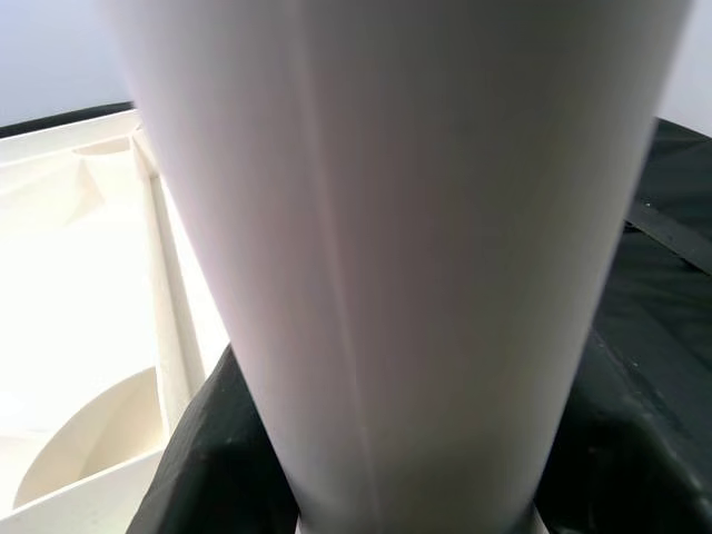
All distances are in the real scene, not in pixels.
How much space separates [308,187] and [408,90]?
1.3 cm

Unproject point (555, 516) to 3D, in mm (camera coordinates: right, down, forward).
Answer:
(27, 35, 61)

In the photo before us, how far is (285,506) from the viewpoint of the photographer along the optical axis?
0.063 meters

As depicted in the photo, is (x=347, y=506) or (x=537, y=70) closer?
(x=537, y=70)

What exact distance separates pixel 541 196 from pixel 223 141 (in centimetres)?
3.3

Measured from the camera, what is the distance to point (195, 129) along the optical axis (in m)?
0.046

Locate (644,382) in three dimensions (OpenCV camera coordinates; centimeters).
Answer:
(4.1, 1.7, 6.3)

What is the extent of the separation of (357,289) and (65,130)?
30.3 centimetres

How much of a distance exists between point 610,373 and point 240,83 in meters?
0.060

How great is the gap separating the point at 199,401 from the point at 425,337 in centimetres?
3.4

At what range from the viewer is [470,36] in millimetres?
39

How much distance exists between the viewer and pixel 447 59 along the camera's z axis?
3.9cm

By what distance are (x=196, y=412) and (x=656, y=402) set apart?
6.3 cm

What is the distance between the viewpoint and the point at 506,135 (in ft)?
0.138

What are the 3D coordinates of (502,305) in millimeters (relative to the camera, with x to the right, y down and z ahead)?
(17, 5, 53)

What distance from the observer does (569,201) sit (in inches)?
1.86

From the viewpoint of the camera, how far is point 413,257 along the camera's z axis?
0.158ft

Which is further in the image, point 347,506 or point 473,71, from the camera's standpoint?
point 347,506

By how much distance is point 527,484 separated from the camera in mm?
61

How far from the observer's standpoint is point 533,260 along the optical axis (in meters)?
0.050
